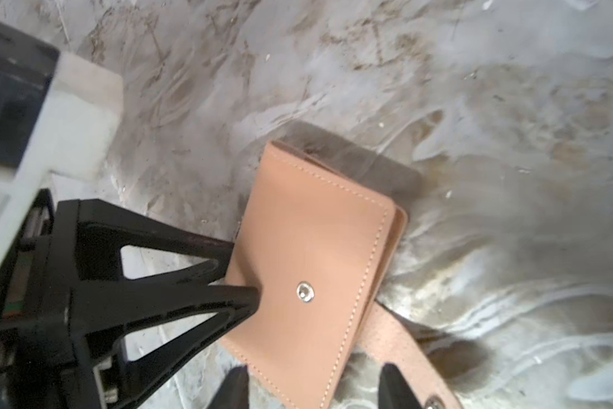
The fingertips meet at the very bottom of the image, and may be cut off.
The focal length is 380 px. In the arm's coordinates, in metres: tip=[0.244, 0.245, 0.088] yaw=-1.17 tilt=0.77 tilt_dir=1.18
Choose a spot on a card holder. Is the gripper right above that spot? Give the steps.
Card holder: at (320, 257)
Where the gripper would land: (418, 312)
Offset right in the picture ≈ -0.038 m
Offset up in the picture ≈ 0.020 m
Picture right, in the arm's axes = (cos(yaw), sin(yaw)) = (cos(-1.17), sin(-1.17)) = (0.390, -0.921)
Picture up, in the arm's axes = (-sin(yaw), cos(yaw)) = (0.921, 0.390)
Move = offset right × picture right + offset up × picture up = -0.038 × (0.390, -0.921) + 0.020 × (0.921, 0.390) = (0.004, 0.043) m
New position = tip + move = (0.244, 0.245) + (0.004, 0.043) = (0.248, 0.288) m
Distance to move = √(0.004² + 0.043²) = 0.043 m
Lined up (within 0.02 m)? 0.043 ≥ 0.02, so no
